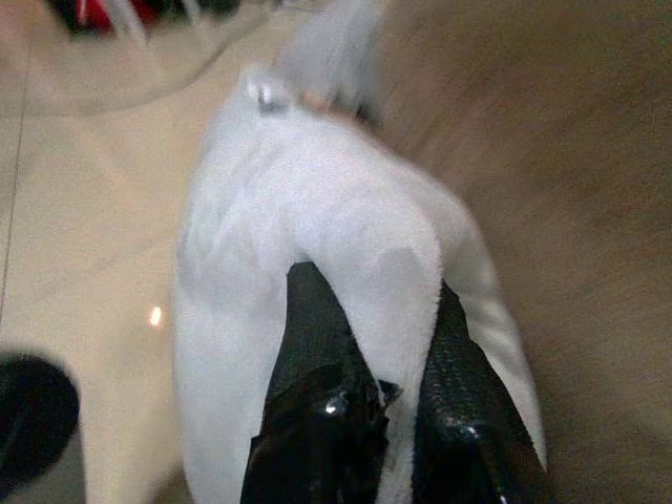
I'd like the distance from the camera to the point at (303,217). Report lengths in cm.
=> about 9.7 cm
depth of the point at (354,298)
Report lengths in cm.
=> about 6.8 cm
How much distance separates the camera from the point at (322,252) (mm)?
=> about 82 mm
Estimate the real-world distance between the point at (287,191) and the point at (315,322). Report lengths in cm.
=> about 5.5 cm
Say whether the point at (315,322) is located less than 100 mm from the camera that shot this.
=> yes
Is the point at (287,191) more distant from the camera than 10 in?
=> no
